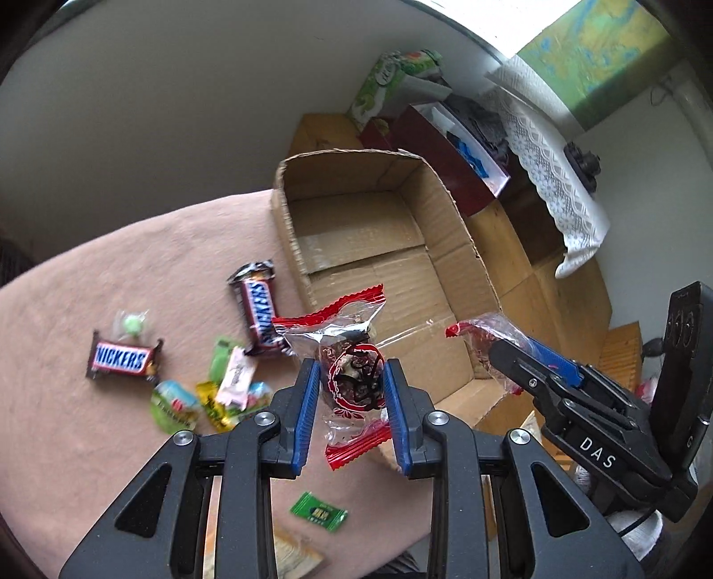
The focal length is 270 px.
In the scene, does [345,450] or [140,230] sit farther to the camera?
[140,230]

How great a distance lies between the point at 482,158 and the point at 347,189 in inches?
23.51

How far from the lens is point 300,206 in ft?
0.84

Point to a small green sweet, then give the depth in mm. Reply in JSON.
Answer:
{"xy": [132, 323], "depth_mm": 163}

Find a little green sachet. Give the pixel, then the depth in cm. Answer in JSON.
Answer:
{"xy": [319, 512], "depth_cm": 17.8}

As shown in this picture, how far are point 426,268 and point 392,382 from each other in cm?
21.4

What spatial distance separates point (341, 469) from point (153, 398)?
0.17m

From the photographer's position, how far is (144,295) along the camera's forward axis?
0.18 m

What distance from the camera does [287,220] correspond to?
0.18 meters

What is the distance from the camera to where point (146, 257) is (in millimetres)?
188

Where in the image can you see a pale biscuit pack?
(290, 557)

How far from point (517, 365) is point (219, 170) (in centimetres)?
86.6

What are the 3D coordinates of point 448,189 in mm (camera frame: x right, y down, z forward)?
(245, -269, 623)

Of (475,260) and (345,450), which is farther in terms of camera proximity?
(475,260)

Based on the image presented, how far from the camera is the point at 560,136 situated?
947 millimetres

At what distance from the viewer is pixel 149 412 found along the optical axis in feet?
0.52

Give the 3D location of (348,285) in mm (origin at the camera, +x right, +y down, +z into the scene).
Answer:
(-3, -10, 255)

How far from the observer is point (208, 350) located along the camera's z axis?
19.4 cm

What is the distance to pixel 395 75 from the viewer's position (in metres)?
0.51

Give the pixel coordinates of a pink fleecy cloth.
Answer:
[89, 276]

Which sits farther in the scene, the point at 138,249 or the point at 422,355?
the point at 422,355
